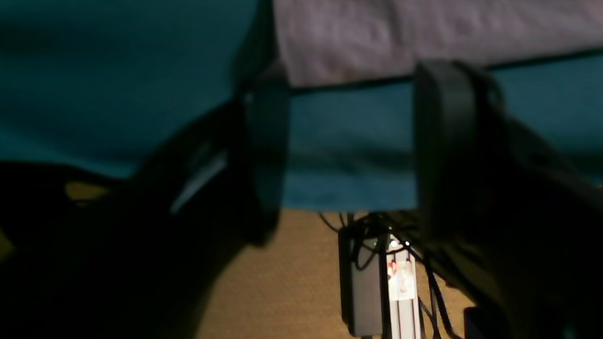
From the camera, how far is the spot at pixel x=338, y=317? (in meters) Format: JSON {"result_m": 0.917}
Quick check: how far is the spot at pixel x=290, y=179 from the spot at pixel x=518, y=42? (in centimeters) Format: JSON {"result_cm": 12.1}
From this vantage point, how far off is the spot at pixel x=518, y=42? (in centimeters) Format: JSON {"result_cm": 18.1}
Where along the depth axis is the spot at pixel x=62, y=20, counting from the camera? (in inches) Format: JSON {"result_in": 7.7}
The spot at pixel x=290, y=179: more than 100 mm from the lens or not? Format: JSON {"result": true}
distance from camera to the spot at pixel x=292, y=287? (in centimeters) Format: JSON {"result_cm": 92.0}
